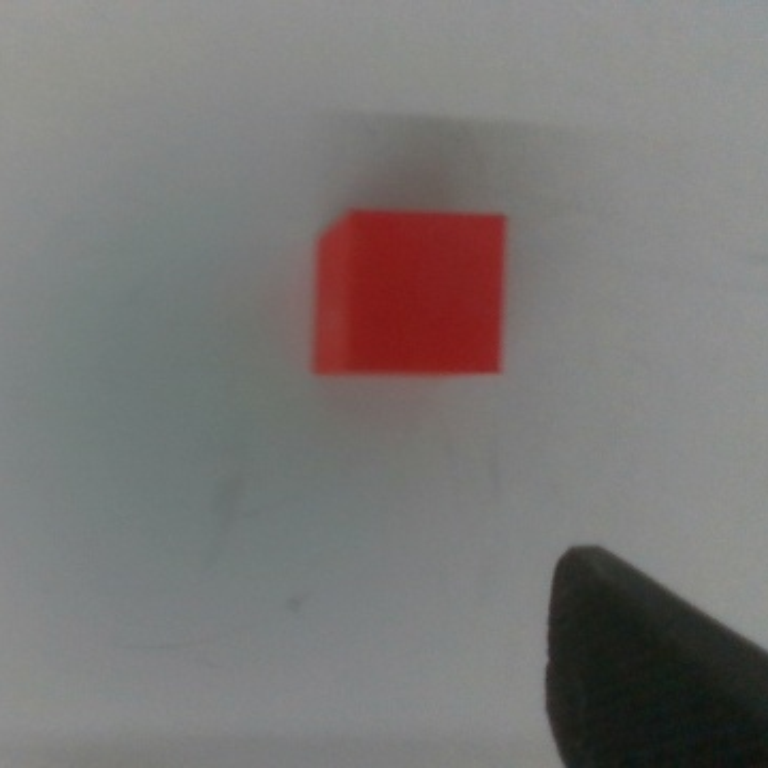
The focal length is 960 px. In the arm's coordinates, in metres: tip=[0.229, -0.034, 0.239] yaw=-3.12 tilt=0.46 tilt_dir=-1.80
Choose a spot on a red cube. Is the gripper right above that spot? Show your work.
Red cube: at (410, 293)
Going straight down, the gripper lands at: (185, 512)
Error right in the image ≈ 0.063 m
Error up in the image ≈ 0.063 m
Image right, in the arm's axes = (cos(yaw), sin(yaw)) = (cos(-3.12), sin(-3.12)) = (-1.000, -0.022)
Image up, in the arm's axes = (-sin(yaw), cos(yaw)) = (0.022, -1.000)
Move = error right × image right + error up × image up = 0.063 × (-1.000, -0.022) + 0.063 × (0.022, -1.000) = (-0.062, -0.064) m
Target = tip + move = (0.229, -0.034) + (-0.062, -0.064) = (0.167, -0.098) m
Distance to move = √((-0.062)² + (-0.064)²) = 0.089 m
Lined up (within 0.02 m)? 0.089 ≥ 0.02, so no
